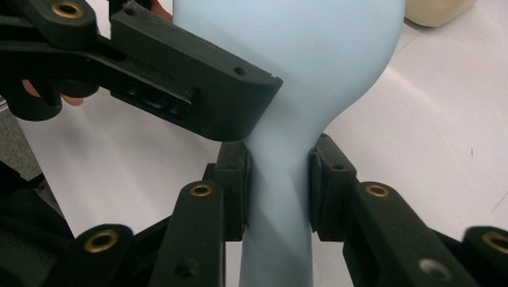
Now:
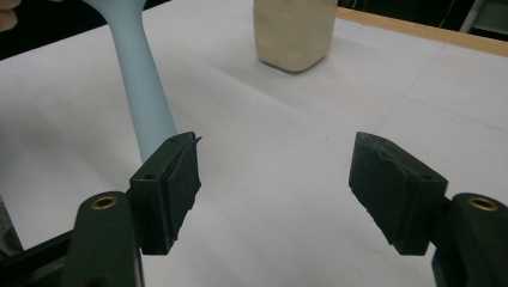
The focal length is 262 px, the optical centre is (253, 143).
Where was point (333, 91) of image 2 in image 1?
[479, 69]
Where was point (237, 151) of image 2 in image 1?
[344, 150]
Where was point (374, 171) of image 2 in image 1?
on the gripper
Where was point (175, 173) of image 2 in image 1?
on the gripper
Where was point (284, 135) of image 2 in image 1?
[408, 135]
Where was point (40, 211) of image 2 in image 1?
[92, 200]
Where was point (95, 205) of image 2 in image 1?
on the gripper
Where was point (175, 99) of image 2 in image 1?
hidden
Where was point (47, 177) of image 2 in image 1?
[93, 150]
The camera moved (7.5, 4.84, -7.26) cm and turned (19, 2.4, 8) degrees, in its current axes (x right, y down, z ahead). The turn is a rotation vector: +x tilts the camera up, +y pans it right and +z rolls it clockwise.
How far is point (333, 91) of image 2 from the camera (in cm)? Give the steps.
Same point in image 1: (479, 69)
Lens distortion: small
Corrected for the turn = (479, 69) rotated by (-19, -2.4, -8) degrees = (444, 131)
Shift in x = 444 - 333 = 111 px
Pixels from centre = 444 - 253 = 191 px
Depth = (focal length * move right - pixels from centre * move ahead) / shift = (262 * 7.5 - 191 * (-7.26)) / 111 = (1965 - (-1386.66)) / 111 = 3351.66 / 111 = 30.2 cm
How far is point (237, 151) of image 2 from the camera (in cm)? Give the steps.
Same point in image 1: (344, 150)
Lens distortion: small
Corrected for the turn = (344, 150) rotated by (-19, -2.4, -8) degrees = (343, 227)
Shift in x = 343 - 237 = 106 px
Pixels from centre = 343 - 253 = 90 px
Depth = (focal length * move right - pixels from centre * move ahead) / shift = (262 * 7.5 - 90 * (-7.26)) / 106 = (1965 - (-653.4)) / 106 = 2618.4 / 106 = 24.7 cm
